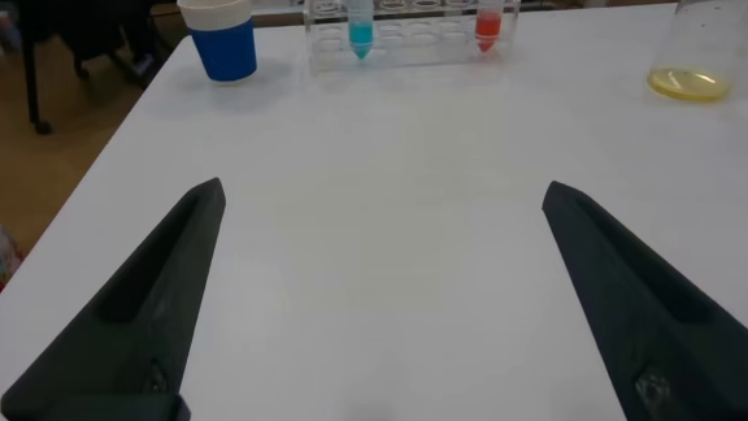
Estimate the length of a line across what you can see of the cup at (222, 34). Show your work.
Actual size ≈ 6.4 cm
Endpoints: (192, 37), (253, 31)
Apparent size = √((253 − 192)² + (37 − 31)²) = 61 px
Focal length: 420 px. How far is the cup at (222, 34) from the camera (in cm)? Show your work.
Depth = focal length × actual size ÷ apparent size = 420 × 6.4 ÷ 61 = 44.1 cm
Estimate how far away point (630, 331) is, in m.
0.090
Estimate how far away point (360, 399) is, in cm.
22.0
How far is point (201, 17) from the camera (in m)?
0.426
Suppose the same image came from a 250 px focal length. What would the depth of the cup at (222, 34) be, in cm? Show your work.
Depth = focal length × actual size ÷ apparent size = 250 × 6.4 ÷ 61 = 26.2 cm
